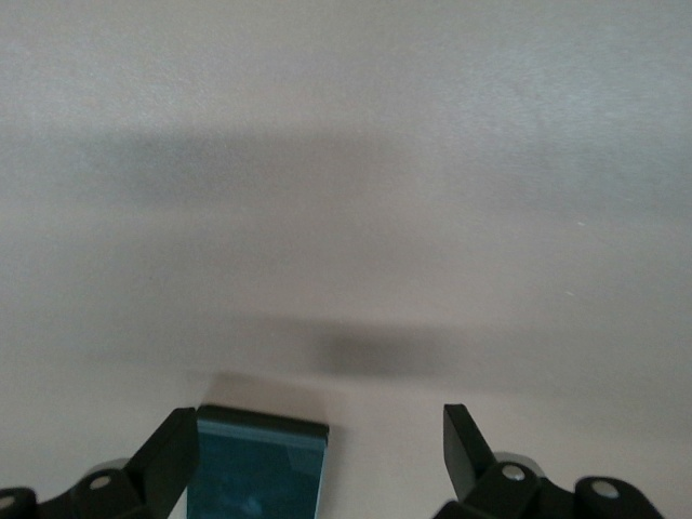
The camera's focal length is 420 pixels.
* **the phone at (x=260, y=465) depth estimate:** 21.3 cm
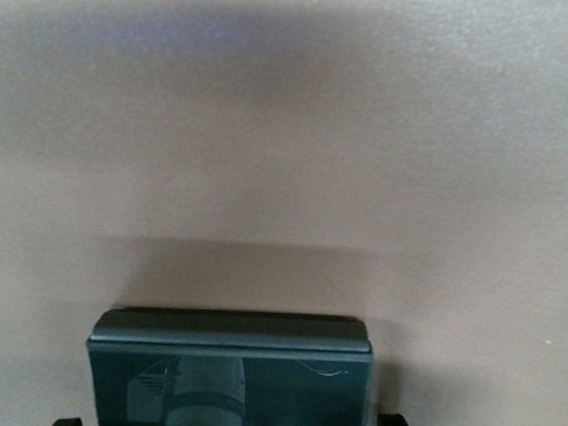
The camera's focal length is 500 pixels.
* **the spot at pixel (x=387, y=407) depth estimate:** 14.5 cm
